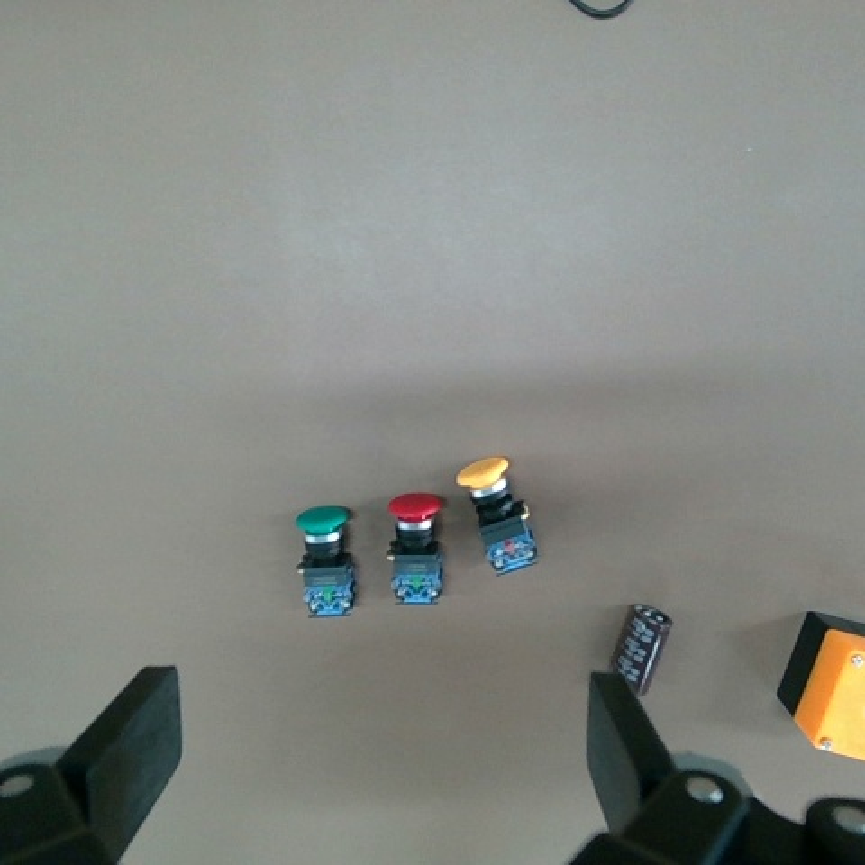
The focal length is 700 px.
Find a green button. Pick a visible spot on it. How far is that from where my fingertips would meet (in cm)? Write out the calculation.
Where the fingertips would meet: at (391, 689), depth ≈ 16.4 cm
Green button: at (318, 521), depth ≈ 51.2 cm
Ahead = object depth − fingertip depth = 51.2 − 16.4 = 34.8 cm
Right of the fingertips ≈ -7.6 cm
Down from the fingertips ≈ 0.4 cm
Total distance = √(ahead² + right² + down²) = √(34.8² + (-7.6)² + 0.4²) = 35.6 cm
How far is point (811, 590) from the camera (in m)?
0.53
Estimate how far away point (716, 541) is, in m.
0.52
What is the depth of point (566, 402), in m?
0.51
